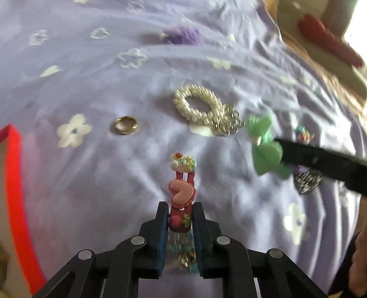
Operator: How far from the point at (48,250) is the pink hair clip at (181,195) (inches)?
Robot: 5.0 in.
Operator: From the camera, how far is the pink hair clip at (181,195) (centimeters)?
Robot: 11.4 cm.
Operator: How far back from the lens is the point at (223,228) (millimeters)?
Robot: 131 mm.
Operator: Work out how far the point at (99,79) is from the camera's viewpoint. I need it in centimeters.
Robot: 20.5 cm.
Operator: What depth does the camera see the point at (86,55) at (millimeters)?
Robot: 232 mm.
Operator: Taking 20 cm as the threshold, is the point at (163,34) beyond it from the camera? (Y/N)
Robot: Y.
